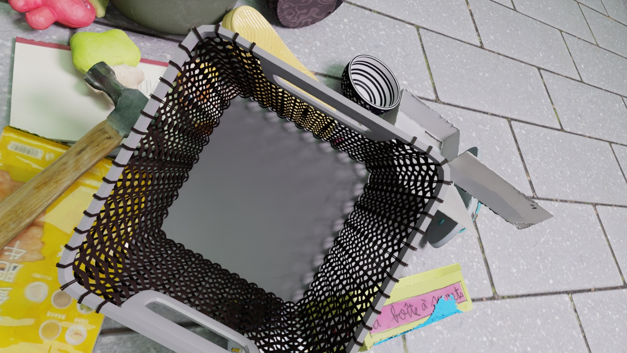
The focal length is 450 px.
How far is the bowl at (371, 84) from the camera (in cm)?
86.4
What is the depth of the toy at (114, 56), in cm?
61.5
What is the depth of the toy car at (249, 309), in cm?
59.0
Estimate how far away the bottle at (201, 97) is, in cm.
67.1
